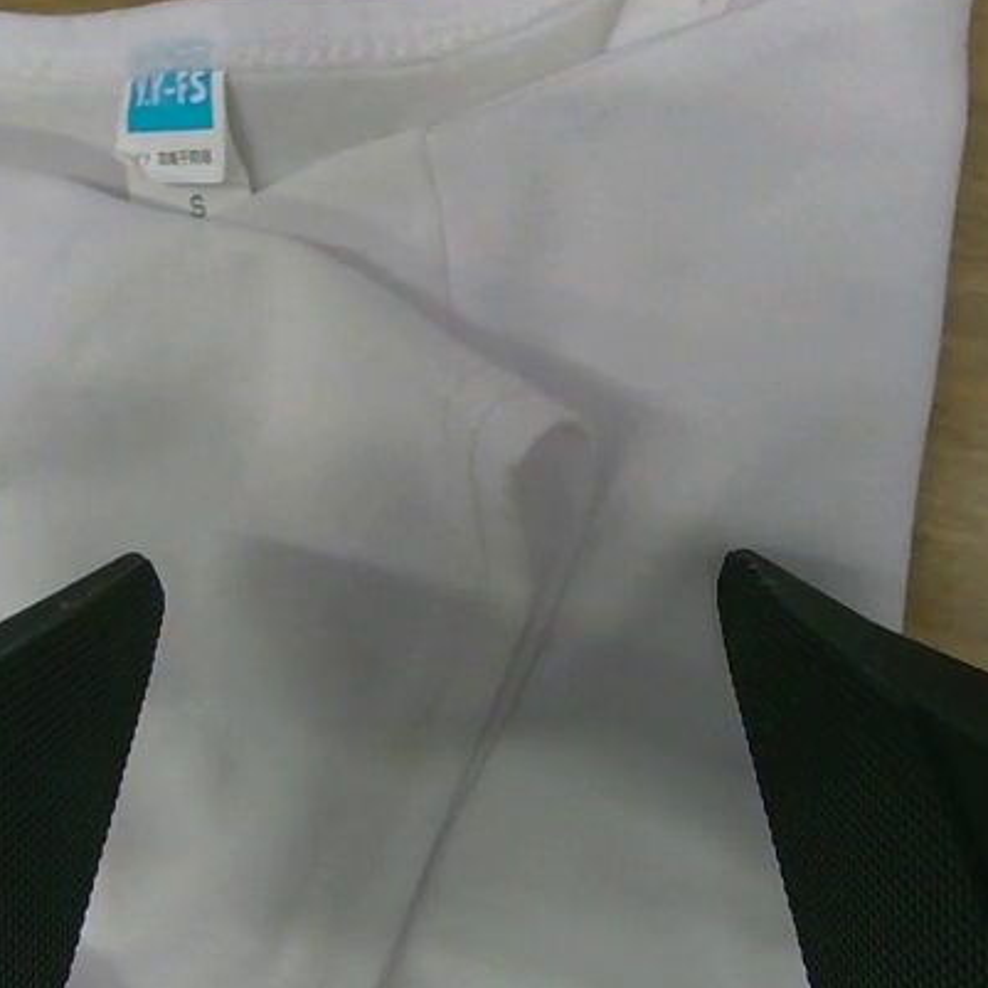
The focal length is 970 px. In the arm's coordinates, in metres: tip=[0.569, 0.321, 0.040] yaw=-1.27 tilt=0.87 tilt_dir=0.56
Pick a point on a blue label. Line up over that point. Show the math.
Blue label: pixel (173, 109)
Spot straight below the gripper: (450, 565)
Error right in the picture ≈ -0.047 m
Error up in the picture ≈ 0.076 m
Picture right, in the arm's axes = (cos(yaw), sin(yaw)) = (cos(-1.27), sin(-1.27)) = (0.296, -0.955)
Picture up, in the arm's axes = (-sin(yaw), cos(yaw)) = (0.955, 0.296)
Move = error right × picture right + error up × picture up = -0.047 × (0.296, -0.955) + 0.076 × (0.955, 0.296) = (0.059, 0.067) m
Goal = tip + move = (0.569, 0.321) + (0.059, 0.067) = (0.628, 0.388) m
Length of the move = √(0.059² + 0.067²) = 0.089 m
Lined up to begin with (within 0.02 m)? 0.089 ≥ 0.02, so no
